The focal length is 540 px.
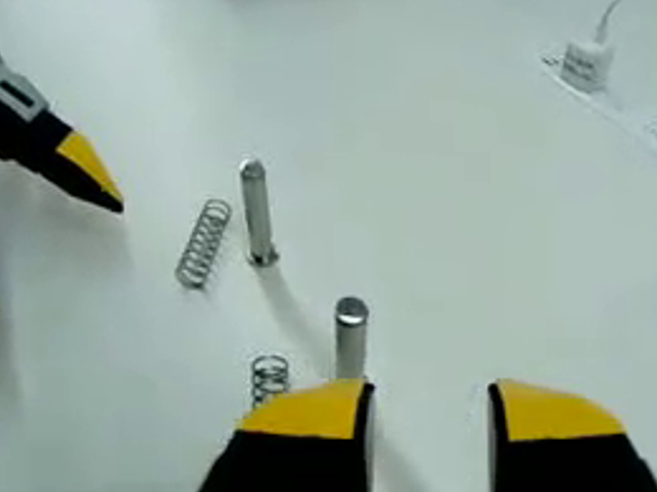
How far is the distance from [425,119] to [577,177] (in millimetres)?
116

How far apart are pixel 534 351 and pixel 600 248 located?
8.8 cm

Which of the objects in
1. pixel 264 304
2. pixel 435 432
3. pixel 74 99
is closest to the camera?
pixel 435 432

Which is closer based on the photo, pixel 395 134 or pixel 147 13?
pixel 395 134

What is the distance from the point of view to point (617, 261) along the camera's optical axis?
26.9 cm

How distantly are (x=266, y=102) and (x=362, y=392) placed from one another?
0.308 metres

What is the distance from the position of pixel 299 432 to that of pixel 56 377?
0.581ft

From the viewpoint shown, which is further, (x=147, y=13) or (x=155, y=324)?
(x=147, y=13)

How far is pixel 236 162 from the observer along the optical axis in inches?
13.00

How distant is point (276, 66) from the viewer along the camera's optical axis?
420 millimetres

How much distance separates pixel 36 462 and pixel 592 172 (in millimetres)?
362

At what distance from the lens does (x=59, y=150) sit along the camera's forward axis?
9.82 inches

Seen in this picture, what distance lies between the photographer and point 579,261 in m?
0.271

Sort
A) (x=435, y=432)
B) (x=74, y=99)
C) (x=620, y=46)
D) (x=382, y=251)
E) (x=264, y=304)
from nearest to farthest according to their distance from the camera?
(x=435, y=432) → (x=264, y=304) → (x=382, y=251) → (x=74, y=99) → (x=620, y=46)

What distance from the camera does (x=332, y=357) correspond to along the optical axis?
0.769 feet

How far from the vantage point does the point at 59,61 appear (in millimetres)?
428

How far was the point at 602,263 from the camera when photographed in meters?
0.268

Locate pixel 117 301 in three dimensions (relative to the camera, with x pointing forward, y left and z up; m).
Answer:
(0.252, 0.105, -0.031)

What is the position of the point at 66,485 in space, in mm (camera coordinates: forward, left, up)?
(184, 110, -102)

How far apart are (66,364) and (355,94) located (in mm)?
279

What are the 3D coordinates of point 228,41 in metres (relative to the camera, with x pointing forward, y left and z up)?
(0.454, 0.096, 0.180)

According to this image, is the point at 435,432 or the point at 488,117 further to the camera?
the point at 488,117

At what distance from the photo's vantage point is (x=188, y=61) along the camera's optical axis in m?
0.425
